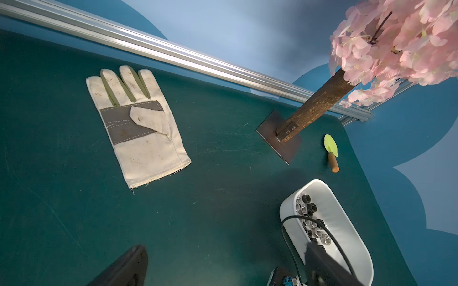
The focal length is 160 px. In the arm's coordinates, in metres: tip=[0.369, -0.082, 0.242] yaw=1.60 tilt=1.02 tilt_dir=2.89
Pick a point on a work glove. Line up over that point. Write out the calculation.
Work glove: at (138, 129)
Where the gripper would land: (172, 243)
Error right in the picture ~ -0.096 m
Error up in the picture ~ 0.192 m
Picture right, in the arm's axes = (cos(yaw), sin(yaw)) = (cos(1.60), sin(1.60)) = (-0.029, 1.000)
Picture up, in the arm's axes = (-sin(yaw), cos(yaw)) = (-1.000, -0.029)
Move = error right * picture right + error up * picture up = -0.096 * (-0.029, 1.000) + 0.192 * (-1.000, -0.029) = (-0.189, -0.102) m
Target = tip + move = (0.369, -0.082) + (-0.189, -0.102) = (0.180, -0.184) m
Length of the move = sqrt((-0.189)**2 + (-0.102)**2) = 0.215 m
Lined up already (within 0.02 m)? 0.215 >= 0.02, so no
